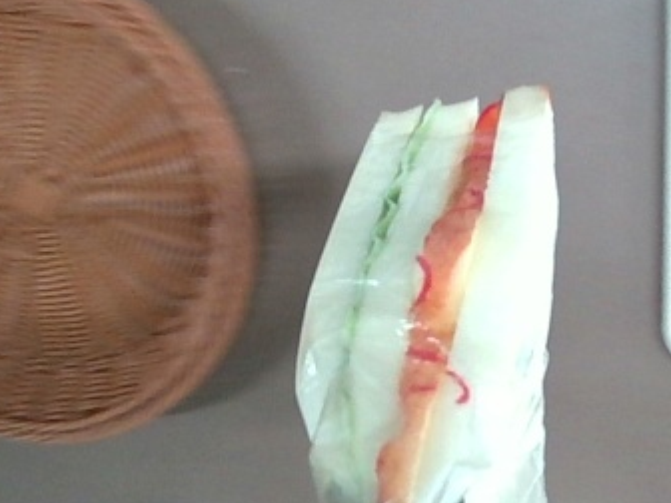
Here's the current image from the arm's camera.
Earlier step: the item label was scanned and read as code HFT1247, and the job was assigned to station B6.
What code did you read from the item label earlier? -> The code I read from the label was HFT1247.
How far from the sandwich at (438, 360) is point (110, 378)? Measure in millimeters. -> It's about 409mm.
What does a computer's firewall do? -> It monitors network traffic and blocks connections that its rules don't allow.
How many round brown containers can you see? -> Just one
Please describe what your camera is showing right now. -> A sandwich in clear wrapping, with green and orange-red fillings, is in front of me over a plain grey surface. To its left is part of a round, brown woven basket, and a pale edge of something shows at the far right.
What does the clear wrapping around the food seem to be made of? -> It seems to be made of thin, see-through plastic.
